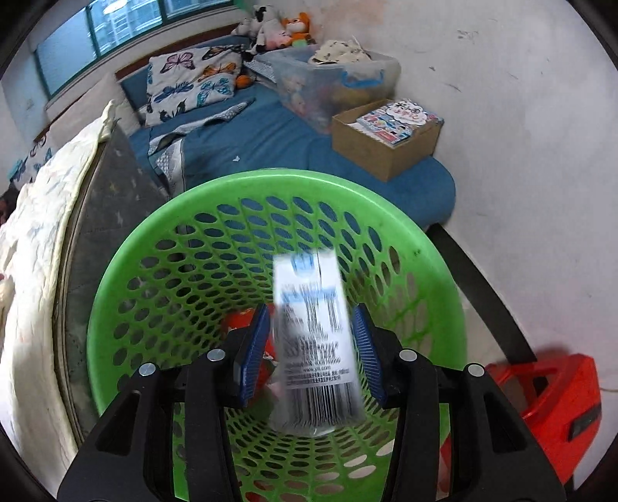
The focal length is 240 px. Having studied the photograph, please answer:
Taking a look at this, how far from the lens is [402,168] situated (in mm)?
576

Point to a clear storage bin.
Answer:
(332, 81)

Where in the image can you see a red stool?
(556, 406)

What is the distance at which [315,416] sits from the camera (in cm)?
9.0

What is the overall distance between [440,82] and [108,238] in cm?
80.4

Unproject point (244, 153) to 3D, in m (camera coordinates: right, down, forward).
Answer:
(-0.204, -0.293, 0.672)

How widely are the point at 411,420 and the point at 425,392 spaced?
1.3 centimetres

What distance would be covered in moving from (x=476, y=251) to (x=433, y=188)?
0.269m

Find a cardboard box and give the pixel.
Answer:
[386, 139]

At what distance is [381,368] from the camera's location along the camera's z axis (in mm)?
74

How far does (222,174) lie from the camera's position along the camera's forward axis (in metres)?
0.627

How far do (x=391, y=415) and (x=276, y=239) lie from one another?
19.6 cm

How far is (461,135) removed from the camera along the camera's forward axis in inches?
20.06

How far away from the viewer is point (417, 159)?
59.5 centimetres

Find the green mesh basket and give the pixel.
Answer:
(185, 216)

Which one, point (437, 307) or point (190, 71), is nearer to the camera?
point (437, 307)

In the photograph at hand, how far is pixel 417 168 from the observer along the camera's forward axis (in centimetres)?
59.6

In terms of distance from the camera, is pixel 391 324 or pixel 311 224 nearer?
pixel 391 324

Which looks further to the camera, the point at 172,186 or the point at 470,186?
the point at 172,186

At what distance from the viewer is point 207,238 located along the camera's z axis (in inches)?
8.54

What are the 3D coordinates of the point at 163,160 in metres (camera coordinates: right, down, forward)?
(-0.573, -0.344, 0.750)
